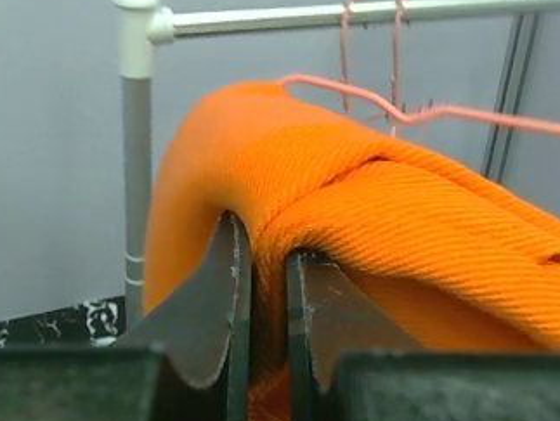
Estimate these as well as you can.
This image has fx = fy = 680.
If you measured straight from the spot at pixel (508, 267) to the spot at pixel (364, 231) with a ruler, what would you get?
Just about 3 centimetres.

Tell me if the spot at pixel (94, 333) is farther away than the spot at pixel (436, 302).
yes

Measure the straight-line distance from the spot at pixel (436, 302) to the spot at pixel (477, 335).
It's about 1 centimetre.

Give me the range from the camera to the spot at pixel (364, 231).
The camera is 11 centimetres from the spot at pixel (364, 231).

